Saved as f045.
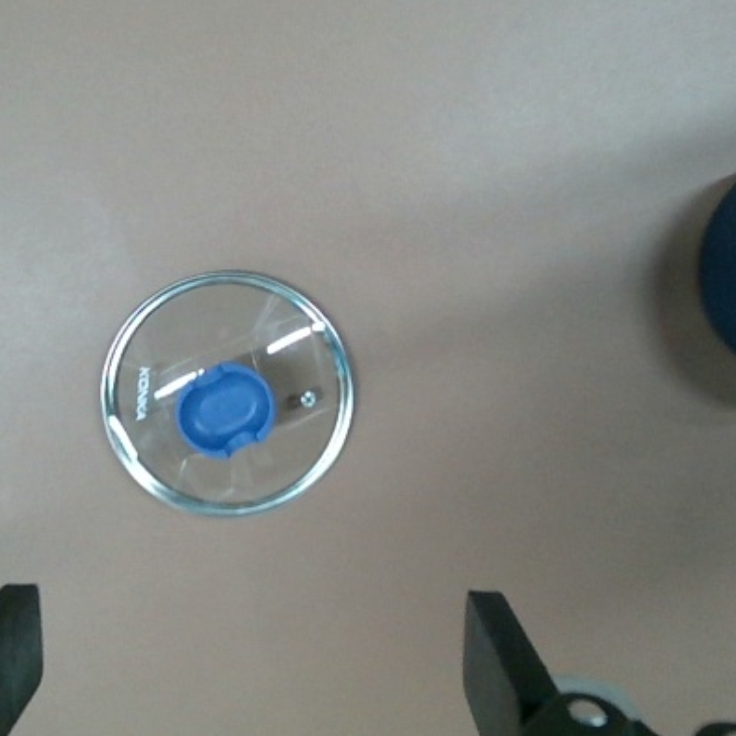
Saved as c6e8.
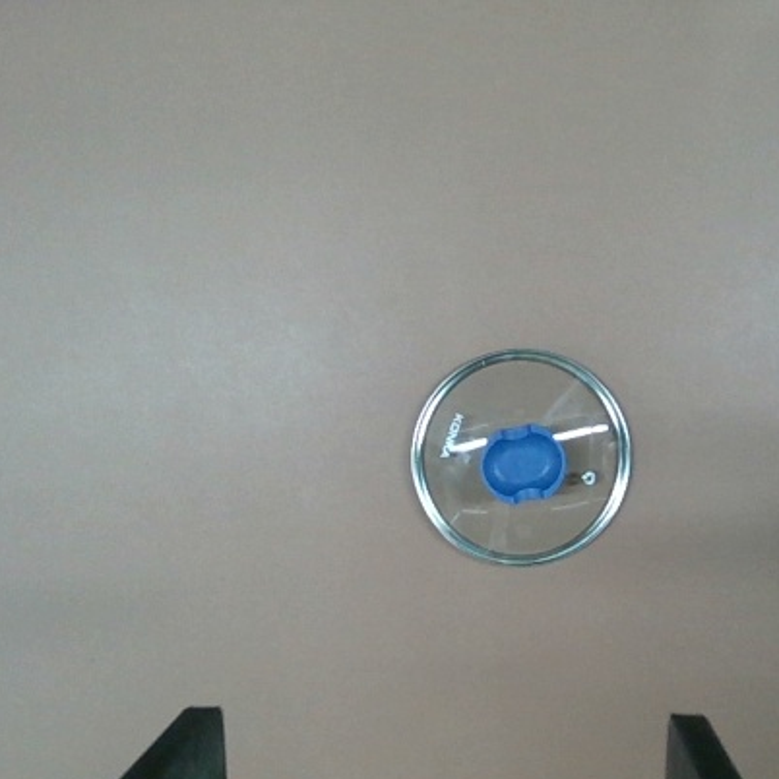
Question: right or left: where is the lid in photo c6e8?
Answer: Right

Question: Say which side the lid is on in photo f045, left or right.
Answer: Left

